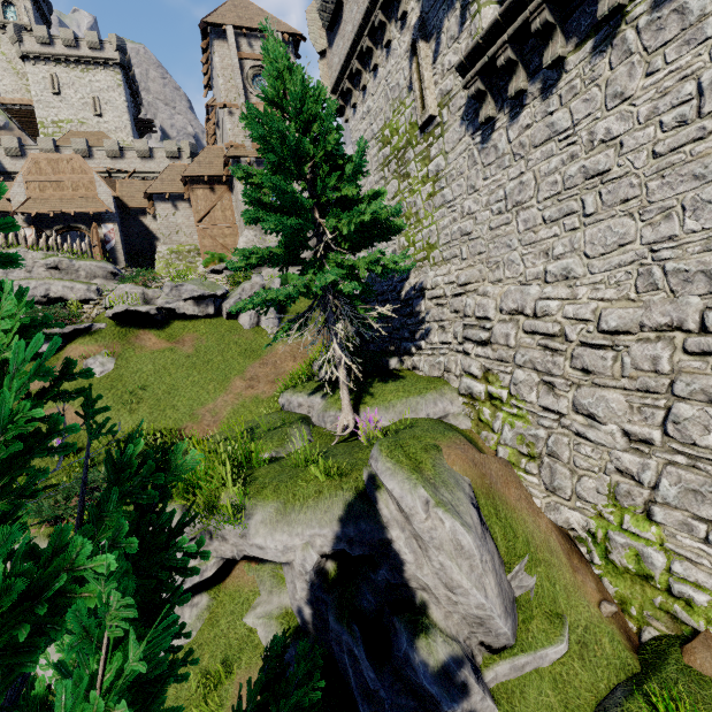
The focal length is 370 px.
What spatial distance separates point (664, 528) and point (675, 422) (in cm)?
163

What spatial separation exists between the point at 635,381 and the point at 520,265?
3352 millimetres

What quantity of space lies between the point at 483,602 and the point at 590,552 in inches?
113

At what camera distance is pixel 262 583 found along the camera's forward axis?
6810 mm

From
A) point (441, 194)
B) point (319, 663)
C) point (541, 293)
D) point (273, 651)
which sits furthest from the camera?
point (441, 194)

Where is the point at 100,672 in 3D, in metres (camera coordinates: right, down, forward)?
(-0.88, 1.08, 1.27)

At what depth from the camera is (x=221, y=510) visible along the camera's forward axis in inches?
265

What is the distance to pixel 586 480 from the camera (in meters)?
6.55

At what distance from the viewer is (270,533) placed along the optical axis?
614 centimetres

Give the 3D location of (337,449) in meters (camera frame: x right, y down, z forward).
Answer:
(-0.44, 2.22, 8.81)

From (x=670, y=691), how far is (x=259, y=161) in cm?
3058

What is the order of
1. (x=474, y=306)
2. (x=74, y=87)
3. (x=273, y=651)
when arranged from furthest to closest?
(x=74, y=87) > (x=474, y=306) > (x=273, y=651)

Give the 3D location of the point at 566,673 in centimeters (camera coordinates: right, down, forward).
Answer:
(304, 458, 539)

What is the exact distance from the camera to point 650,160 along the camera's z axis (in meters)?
5.49

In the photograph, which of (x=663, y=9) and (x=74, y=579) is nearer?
(x=74, y=579)

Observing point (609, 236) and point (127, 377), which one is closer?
point (609, 236)

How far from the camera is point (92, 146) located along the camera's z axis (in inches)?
1583

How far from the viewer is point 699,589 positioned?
17.0 feet

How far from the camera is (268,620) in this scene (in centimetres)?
627

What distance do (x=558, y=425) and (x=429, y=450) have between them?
264 centimetres

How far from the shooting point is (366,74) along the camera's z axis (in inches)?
506

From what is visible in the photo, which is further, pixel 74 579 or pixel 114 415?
pixel 114 415

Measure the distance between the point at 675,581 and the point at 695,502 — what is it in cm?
122
